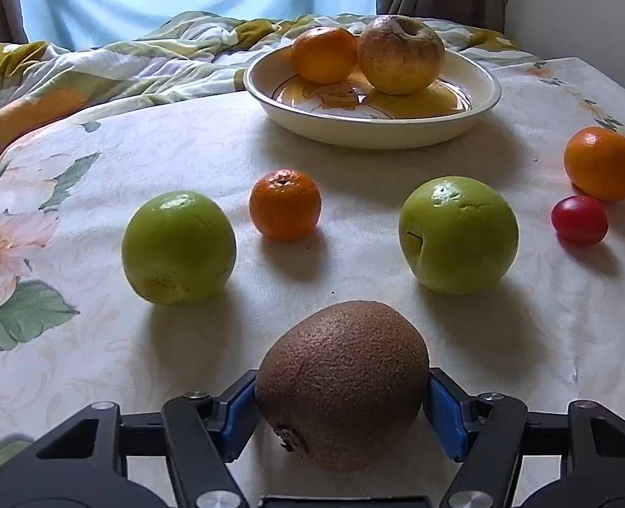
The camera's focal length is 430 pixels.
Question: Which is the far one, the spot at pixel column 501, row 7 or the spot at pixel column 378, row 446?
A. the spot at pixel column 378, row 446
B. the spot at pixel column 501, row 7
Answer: B

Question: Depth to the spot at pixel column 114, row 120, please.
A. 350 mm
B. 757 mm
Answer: A

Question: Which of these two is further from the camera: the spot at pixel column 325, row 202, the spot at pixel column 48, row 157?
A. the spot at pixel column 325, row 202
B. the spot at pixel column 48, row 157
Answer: B

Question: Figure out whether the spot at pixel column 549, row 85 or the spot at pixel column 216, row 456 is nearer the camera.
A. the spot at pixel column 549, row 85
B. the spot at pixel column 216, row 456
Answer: B

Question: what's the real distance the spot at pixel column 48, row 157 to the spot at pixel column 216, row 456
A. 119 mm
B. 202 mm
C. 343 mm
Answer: C

